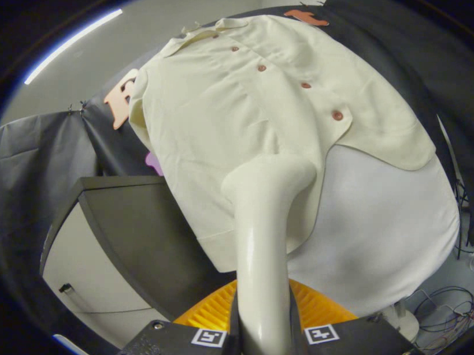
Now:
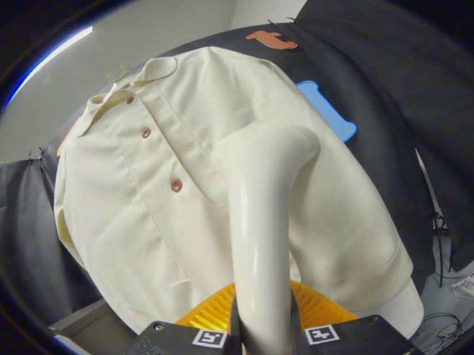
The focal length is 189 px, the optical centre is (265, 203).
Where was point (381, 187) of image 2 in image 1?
hidden
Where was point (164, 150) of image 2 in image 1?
[252, 54]
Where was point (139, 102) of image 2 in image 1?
[225, 36]
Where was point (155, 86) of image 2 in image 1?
[234, 31]
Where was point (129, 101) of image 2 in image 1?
[214, 37]
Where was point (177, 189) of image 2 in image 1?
[263, 71]
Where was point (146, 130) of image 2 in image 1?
[235, 47]
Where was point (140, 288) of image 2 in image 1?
[212, 135]
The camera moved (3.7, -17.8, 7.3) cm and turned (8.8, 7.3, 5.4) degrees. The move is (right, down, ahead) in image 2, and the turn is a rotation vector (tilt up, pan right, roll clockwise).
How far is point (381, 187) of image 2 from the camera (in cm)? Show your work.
Match in image 1: hidden, so can't triangulate
Depth ≈ 51.7 cm
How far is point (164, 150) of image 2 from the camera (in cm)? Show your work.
Match in image 1: (252, 54)
Lens distortion: too large to triangulate
Depth ≈ 18.9 cm
